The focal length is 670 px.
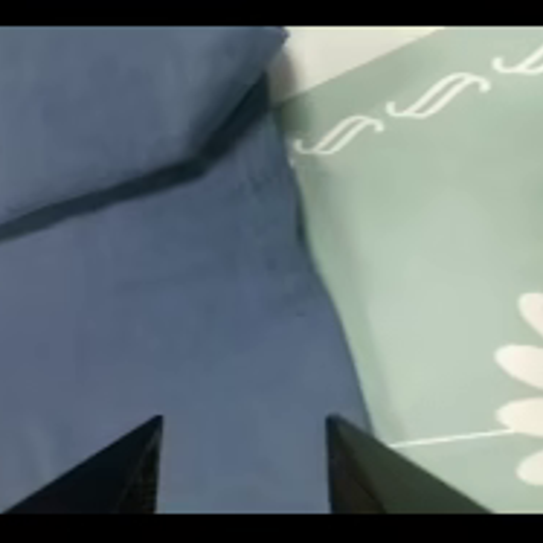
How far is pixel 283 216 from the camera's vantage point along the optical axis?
25.9cm

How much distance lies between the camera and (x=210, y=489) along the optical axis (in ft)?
0.98

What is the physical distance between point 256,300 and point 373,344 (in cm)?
5.1

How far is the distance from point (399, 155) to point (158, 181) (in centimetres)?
10.2

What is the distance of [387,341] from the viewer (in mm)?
249

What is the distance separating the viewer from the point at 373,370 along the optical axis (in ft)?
0.84

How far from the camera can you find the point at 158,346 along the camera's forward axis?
0.30m

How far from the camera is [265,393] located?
276 mm

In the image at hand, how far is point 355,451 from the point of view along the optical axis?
0.549 feet

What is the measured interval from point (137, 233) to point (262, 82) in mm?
84

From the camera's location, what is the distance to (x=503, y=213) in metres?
0.23

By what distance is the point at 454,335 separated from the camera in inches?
9.43

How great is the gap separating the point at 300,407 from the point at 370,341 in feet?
0.14

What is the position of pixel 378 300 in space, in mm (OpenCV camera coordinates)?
(40, 11, 248)

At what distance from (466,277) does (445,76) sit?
6.7 cm

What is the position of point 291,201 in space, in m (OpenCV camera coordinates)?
(0.008, -0.027, 0.257)

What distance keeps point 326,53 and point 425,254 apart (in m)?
0.08

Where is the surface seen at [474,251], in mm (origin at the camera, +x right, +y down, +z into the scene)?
(69, -7, 231)
